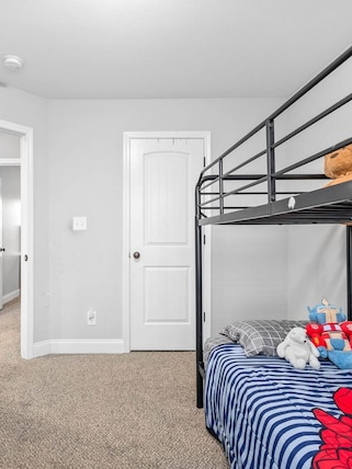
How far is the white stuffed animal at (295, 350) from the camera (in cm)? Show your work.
Edges: (276, 352), (319, 352)
True span ≈ 20.4 cm
Apparent span = 319 − 276 = 43 px
Focal length ≈ 350 px
Distance = focal length × true span / apparent span = 350 × 20.4 / 43 = 166.0 cm
